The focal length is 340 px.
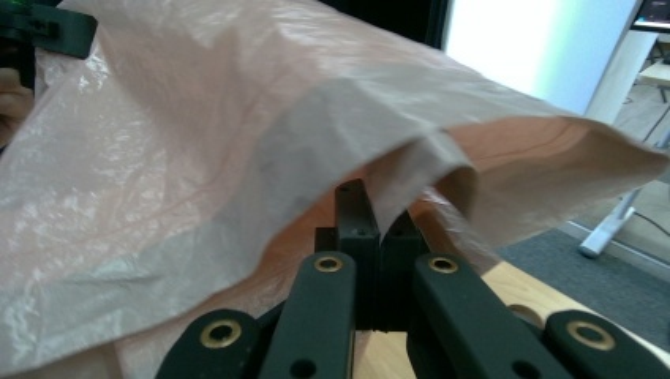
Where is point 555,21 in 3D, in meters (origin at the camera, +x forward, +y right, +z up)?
(1.362, 0.884, 0.670)

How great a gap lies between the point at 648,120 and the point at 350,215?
3470mm

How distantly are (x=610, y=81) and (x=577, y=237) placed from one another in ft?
2.28

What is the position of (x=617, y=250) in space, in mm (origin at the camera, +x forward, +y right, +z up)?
(1455, 1208, -263)

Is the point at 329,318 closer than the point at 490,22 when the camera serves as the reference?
Yes

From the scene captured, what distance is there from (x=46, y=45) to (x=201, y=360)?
0.24 metres

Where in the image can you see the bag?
[237, 119]

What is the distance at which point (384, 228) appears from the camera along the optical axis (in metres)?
0.08

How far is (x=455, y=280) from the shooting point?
0.07 m

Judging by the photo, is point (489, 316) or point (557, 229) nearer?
point (489, 316)

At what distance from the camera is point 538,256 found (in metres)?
1.43

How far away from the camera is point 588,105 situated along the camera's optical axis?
143.0 centimetres

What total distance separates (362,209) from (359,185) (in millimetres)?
13

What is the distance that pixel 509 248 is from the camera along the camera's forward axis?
1.46 metres

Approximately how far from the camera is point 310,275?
66mm

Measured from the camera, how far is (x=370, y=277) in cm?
7.8

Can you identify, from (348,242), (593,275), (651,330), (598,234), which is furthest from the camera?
(598,234)

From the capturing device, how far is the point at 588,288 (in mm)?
1289
